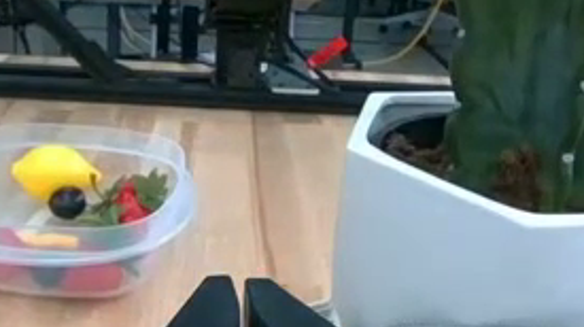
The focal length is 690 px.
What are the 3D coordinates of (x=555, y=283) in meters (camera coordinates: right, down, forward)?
(0.086, 0.040, 0.243)

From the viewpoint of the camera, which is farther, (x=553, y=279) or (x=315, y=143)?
(x=315, y=143)

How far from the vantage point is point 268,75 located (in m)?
0.763

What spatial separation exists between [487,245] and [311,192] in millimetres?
320

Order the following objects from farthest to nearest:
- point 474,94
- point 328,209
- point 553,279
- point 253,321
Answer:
point 328,209
point 474,94
point 553,279
point 253,321

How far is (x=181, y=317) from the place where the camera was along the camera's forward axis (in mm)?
86

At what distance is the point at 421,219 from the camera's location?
0.865 feet

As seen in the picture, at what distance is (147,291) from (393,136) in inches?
7.03

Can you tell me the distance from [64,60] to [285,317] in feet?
2.556

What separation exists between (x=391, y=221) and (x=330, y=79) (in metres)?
0.544

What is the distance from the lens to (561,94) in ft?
0.828

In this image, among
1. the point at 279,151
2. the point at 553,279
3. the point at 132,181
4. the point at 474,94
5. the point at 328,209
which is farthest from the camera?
the point at 279,151

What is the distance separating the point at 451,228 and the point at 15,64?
65.1 cm

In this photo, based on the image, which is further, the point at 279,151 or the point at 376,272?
the point at 279,151

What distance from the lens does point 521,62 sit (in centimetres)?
25.5

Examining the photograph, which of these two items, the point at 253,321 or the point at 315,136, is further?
the point at 315,136

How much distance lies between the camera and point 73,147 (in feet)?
1.636

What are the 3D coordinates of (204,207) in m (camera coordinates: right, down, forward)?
(-0.066, 0.033, 0.515)

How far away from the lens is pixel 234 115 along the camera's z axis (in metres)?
0.713

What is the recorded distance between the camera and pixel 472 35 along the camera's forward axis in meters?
0.262

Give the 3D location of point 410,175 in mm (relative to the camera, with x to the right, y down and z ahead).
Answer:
(42, 4, 261)

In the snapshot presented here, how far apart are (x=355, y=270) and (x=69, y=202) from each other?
0.790 ft

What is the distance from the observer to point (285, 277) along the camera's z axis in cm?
43.7
